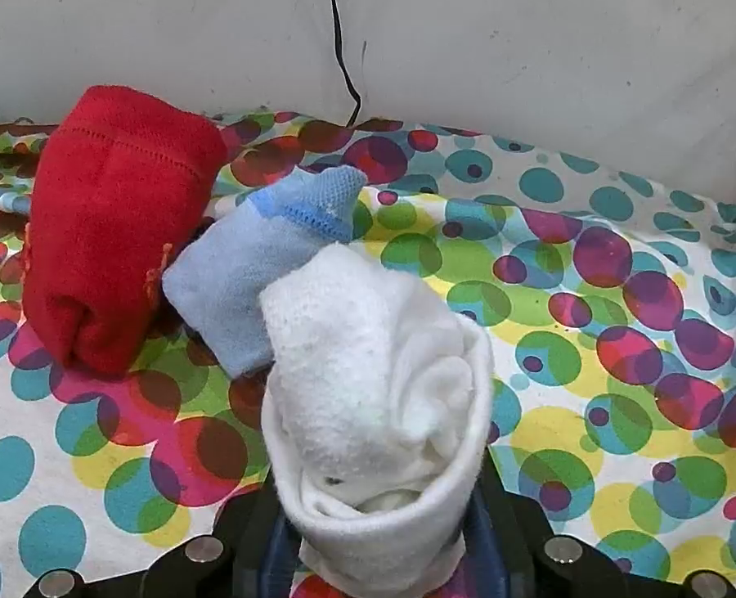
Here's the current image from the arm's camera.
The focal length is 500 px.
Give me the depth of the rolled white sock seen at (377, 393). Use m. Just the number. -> 0.078
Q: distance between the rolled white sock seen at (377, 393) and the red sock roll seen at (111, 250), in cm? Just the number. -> 11.0
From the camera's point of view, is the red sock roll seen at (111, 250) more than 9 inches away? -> no
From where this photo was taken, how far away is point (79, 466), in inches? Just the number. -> 5.1
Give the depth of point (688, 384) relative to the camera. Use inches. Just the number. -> 6.1
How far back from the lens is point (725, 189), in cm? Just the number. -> 25.4
